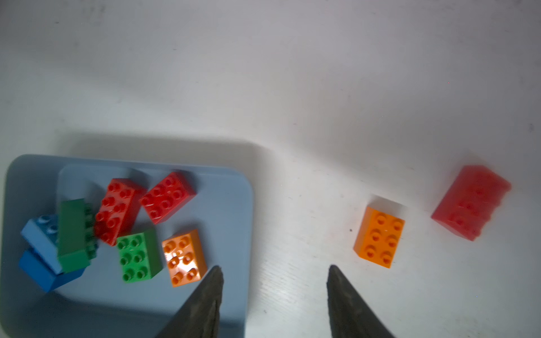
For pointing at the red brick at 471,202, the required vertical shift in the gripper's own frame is down.
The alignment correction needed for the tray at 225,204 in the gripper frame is 5.5 cm to the left and 4.7 cm down.
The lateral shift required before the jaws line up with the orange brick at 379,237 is 10.5 cm to the right.
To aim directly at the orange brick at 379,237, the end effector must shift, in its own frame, down.
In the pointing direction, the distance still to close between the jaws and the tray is 11.7 cm.
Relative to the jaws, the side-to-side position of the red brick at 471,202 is 19.2 cm to the right.
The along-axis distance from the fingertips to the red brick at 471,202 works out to 8.9 cm.
